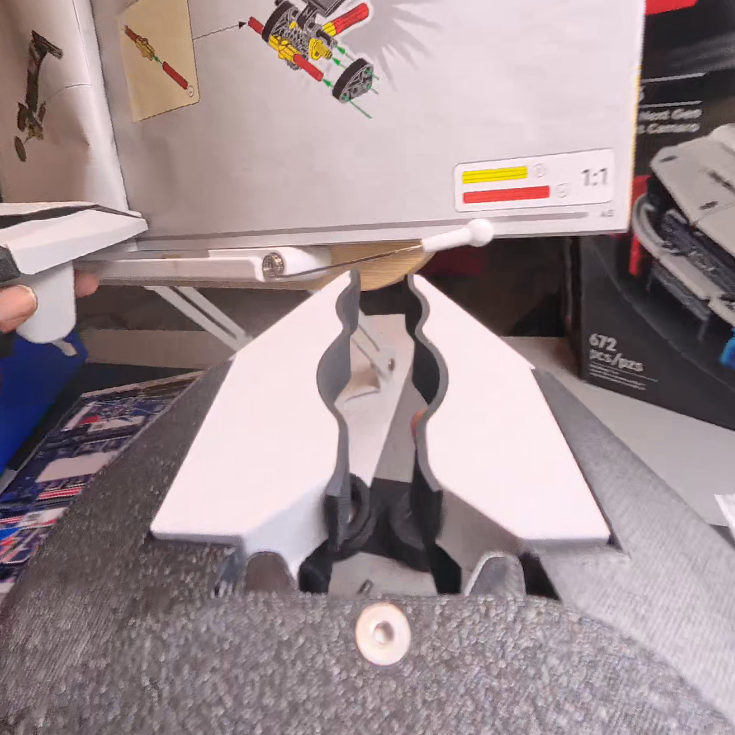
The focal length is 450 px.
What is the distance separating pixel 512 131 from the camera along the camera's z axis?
14.2 cm

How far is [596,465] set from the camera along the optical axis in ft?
0.243

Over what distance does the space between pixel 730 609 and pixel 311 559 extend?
237mm

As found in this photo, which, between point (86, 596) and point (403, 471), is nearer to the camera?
point (86, 596)

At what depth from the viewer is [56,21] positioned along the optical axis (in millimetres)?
215

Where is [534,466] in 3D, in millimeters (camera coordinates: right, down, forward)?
(27, 16, 74)

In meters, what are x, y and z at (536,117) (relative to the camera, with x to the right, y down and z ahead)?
(0.056, -0.083, 0.137)

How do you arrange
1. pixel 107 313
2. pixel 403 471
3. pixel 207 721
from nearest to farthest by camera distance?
pixel 207 721, pixel 403 471, pixel 107 313

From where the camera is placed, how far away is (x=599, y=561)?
0.205 feet

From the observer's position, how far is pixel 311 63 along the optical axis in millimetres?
168

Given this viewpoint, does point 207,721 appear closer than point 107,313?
Yes

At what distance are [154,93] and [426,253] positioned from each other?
6.24 inches

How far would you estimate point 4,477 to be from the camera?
0.421m

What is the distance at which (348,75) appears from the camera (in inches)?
6.43

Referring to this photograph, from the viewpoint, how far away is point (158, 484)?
7.4 cm

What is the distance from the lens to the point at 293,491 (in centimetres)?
7.2

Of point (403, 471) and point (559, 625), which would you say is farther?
point (403, 471)

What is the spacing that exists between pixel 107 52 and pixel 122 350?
15.17 inches

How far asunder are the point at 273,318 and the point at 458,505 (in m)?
0.478

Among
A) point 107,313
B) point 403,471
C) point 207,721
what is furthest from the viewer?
point 107,313

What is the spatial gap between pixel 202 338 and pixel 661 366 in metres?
0.440

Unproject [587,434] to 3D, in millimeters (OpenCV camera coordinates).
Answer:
(39, 11, 79)
